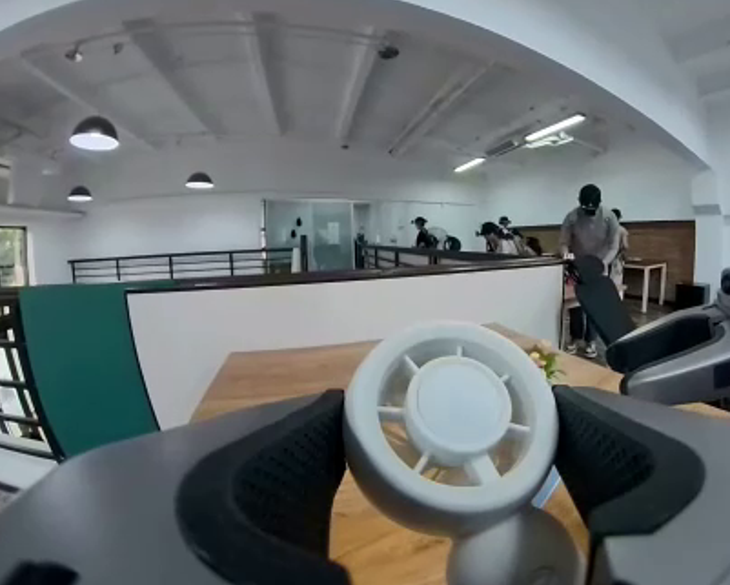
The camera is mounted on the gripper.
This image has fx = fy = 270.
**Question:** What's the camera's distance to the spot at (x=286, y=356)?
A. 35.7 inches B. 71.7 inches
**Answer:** A. 35.7 inches

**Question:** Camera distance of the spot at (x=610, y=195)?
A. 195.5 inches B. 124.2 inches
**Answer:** B. 124.2 inches

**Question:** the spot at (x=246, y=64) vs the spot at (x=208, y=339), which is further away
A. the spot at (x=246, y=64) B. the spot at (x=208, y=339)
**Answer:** A. the spot at (x=246, y=64)

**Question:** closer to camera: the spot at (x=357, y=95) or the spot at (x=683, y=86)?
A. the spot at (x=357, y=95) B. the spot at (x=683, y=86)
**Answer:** B. the spot at (x=683, y=86)

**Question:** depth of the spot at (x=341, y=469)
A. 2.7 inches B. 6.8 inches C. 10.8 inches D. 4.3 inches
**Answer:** D. 4.3 inches

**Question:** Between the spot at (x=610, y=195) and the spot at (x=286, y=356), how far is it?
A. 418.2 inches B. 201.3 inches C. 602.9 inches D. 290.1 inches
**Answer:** B. 201.3 inches

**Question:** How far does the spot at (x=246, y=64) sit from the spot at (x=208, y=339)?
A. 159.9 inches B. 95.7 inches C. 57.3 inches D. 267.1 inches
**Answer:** A. 159.9 inches

